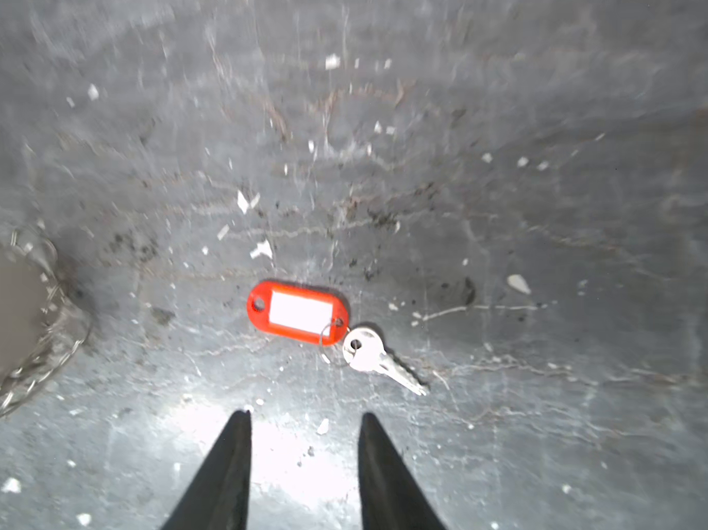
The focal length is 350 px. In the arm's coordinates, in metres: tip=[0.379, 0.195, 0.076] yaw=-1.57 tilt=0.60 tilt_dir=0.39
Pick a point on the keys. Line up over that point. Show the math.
Keys: at (298, 313)
Where the gripper would land: (335, 361)
Error right in the picture ≈ -0.018 m
Error up in the picture ≈ 0.020 m
Picture right, in the arm's axes = (cos(yaw), sin(yaw)) = (cos(-1.57), sin(-1.57)) = (0.001, -1.000)
Picture up, in the arm's axes = (-sin(yaw), cos(yaw)) = (1.000, 0.001)
Move = error right · picture right + error up · picture up = -0.018 · (0.001, -1.000) + 0.020 · (1.000, 0.001) = (0.020, 0.018) m
New position = tip + move = (0.379, 0.195) + (0.020, 0.018) = (0.399, 0.213) m
Distance to move = √(0.020² + 0.018²) = 0.027 m
Lined up already (within 0.02 m)? 0.027 ≥ 0.02, so no
